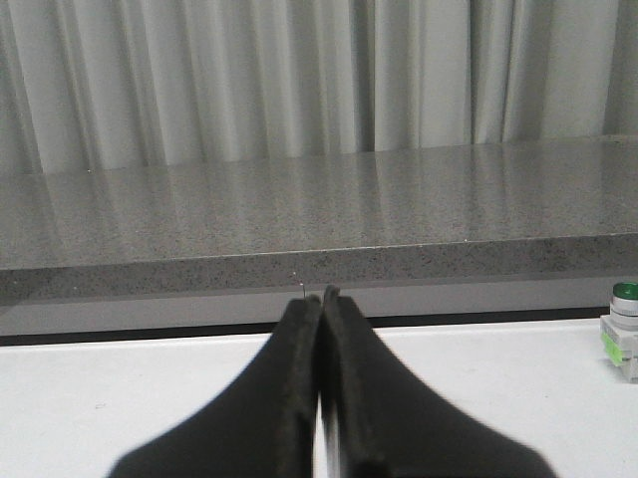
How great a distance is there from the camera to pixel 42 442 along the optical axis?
410 millimetres

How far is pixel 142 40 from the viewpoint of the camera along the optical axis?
1.101 m

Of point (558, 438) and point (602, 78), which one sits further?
point (602, 78)

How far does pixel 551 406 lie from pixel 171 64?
102.5cm

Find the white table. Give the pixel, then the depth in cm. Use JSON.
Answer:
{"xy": [121, 382], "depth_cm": 48.6}

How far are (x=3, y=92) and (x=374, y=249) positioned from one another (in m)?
1.034

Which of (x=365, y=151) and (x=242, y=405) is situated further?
(x=365, y=151)

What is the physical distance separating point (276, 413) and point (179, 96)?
1.166 m

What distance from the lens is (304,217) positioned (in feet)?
2.135

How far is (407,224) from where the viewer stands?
58.3 cm

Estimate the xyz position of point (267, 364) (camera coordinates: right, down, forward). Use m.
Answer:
(-0.009, 0.027, 0.088)

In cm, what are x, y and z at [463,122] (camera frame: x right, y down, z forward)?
(33.1, -21.7, 113.3)

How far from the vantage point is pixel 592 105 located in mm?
1134

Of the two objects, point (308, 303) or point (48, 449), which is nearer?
point (308, 303)

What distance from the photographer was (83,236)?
2.133 ft

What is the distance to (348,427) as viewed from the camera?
6.9 cm

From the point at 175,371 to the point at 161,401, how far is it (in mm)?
47

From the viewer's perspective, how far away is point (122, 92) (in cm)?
114.3
